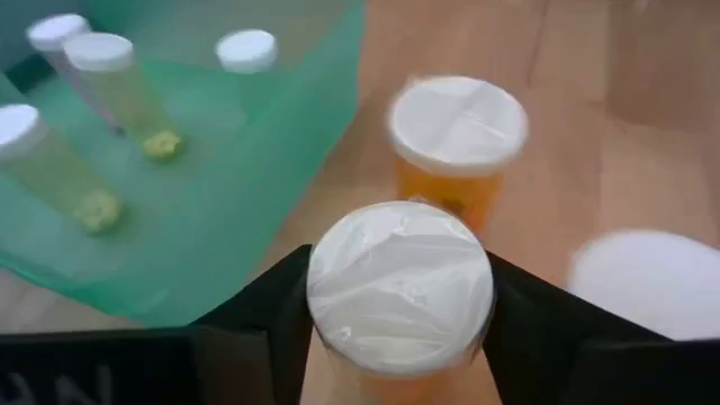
Question: Which one is deeper in the image, the spot at pixel <131, 83> or the spot at pixel <363, 253>? Reply in plain English.
Answer: The spot at pixel <131, 83> is the more distant one.

Question: So how far away from us is the spot at pixel <434, 186> in this picture? Reply in plain English.
Answer: Estimated at 128 millimetres.

Question: Could you check which is nearer to the camera, the spot at pixel <453, 179> or the spot at pixel <578, 335>? Reply in plain English.
Answer: Closer: the spot at pixel <578, 335>

Question: how far away is the spot at pixel <6, 97> from the camera in this shot
Reply in plain English.
Answer: It's about 248 millimetres away.

Question: What's the z-distance of the spot at pixel <110, 187> from the camera? Reply in plain English.
Answer: Around 188 millimetres.

